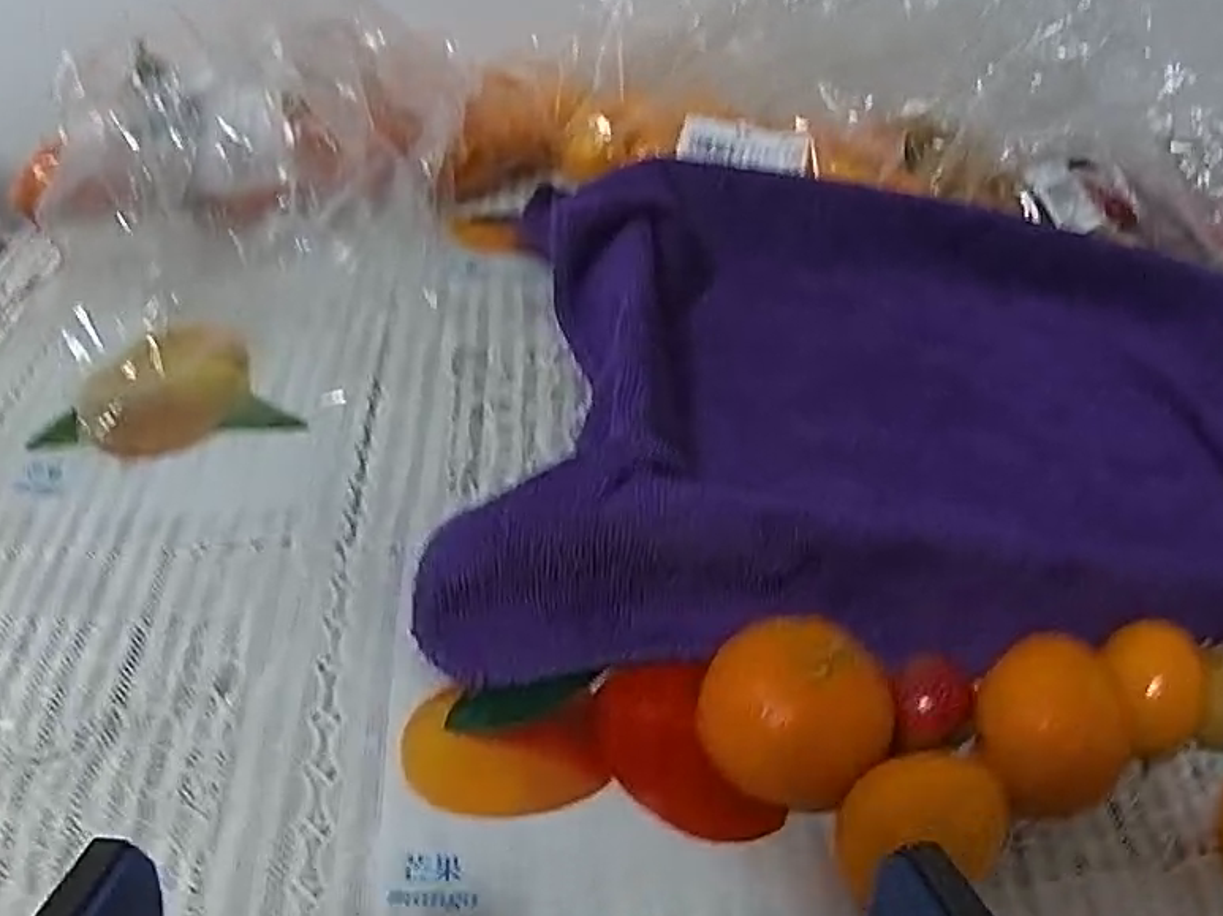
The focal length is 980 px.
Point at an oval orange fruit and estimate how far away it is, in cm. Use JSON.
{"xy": [923, 799], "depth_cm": 17.0}
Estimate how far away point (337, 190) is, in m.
0.33
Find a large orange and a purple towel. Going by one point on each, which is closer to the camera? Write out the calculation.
Large orange: pixel (790, 700), depth ≈ 18.4 cm
Purple towel: pixel (940, 427), depth ≈ 28.6 cm
Compare the depths: 18.4 < 28.6
Answer: large orange
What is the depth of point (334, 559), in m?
0.24
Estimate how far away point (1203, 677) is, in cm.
19.1
